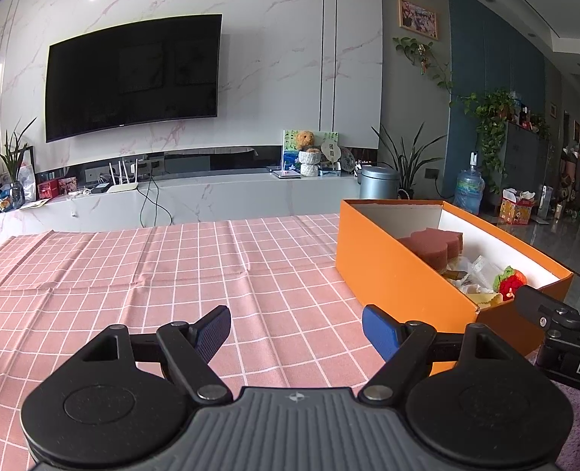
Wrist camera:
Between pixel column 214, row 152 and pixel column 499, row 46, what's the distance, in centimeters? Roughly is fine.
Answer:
311 cm
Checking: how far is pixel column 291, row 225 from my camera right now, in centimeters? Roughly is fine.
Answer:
64 cm
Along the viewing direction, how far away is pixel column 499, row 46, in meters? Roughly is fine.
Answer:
1.86 m
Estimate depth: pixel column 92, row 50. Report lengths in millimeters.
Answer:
1143 mm
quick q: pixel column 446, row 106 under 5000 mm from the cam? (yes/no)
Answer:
yes
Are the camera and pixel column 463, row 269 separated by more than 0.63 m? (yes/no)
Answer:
no
